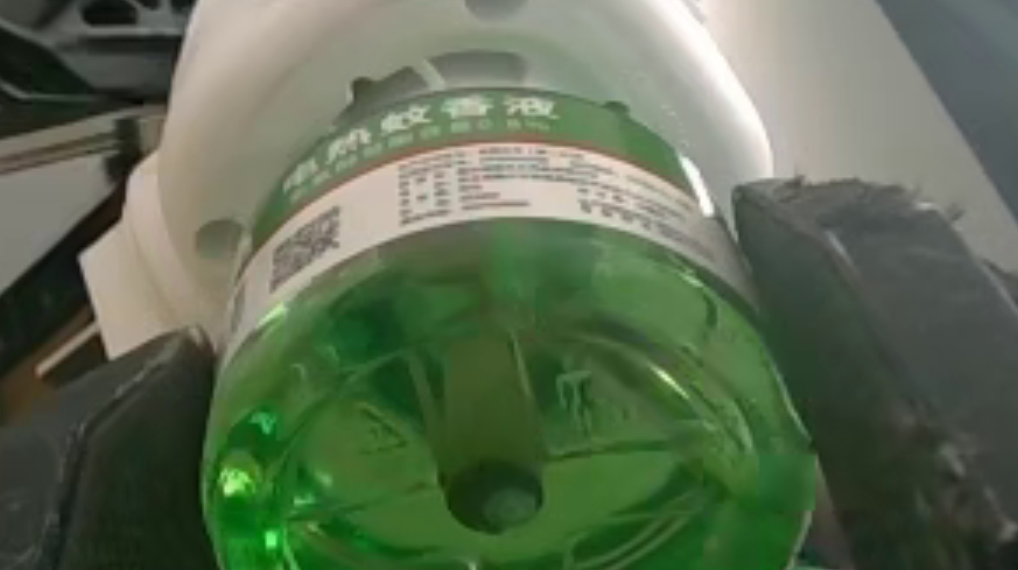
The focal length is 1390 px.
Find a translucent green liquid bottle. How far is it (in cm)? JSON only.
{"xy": [512, 456], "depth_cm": 9.9}
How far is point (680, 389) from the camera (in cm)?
9.6
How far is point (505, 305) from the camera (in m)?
0.094
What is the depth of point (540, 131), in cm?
10.3
